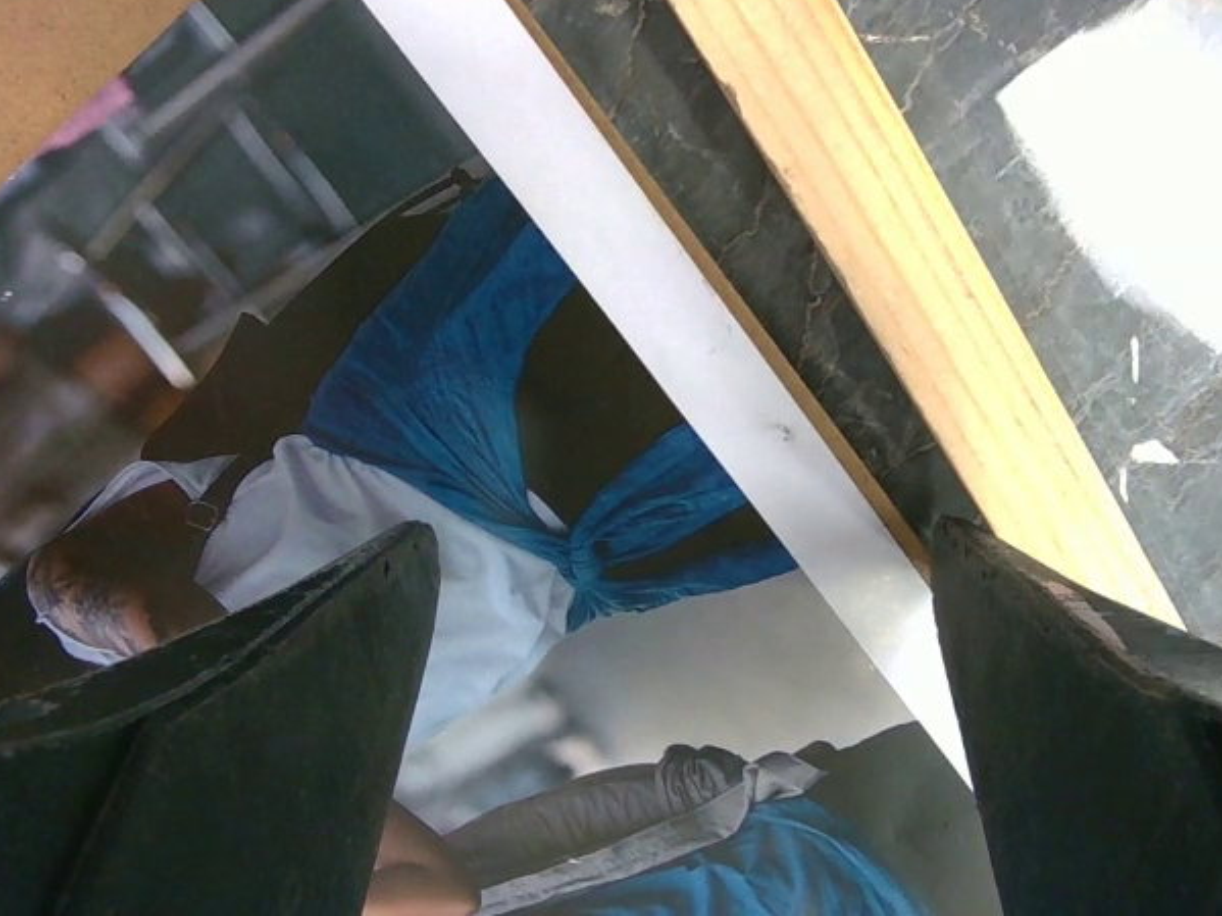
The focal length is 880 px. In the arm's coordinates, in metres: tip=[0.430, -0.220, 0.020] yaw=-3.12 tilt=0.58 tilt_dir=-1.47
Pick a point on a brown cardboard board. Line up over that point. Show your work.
Brown cardboard board: at (74, 3)
Going straight down, the gripper lands at: (679, 536)
Offset right in the image: about -0.088 m
Offset up in the image: about 0.085 m
Image right, in the arm's axes = (cos(yaw), sin(yaw)) = (cos(-3.12), sin(-3.12)) = (-1.000, -0.022)
Image up, in the arm's axes = (-sin(yaw), cos(yaw)) = (0.022, -1.000)
Move = offset right * image right + offset up * image up = -0.088 * (-1.000, -0.022) + 0.085 * (0.022, -1.000) = (0.090, -0.083) m
New position = tip + move = (0.430, -0.220) + (0.090, -0.083) = (0.520, -0.303) m
Length of the move = sqrt(0.090^2 + (-0.083)^2) = 0.122 m
Lined up already (within 0.02 m)? 0.122 >= 0.02, so no
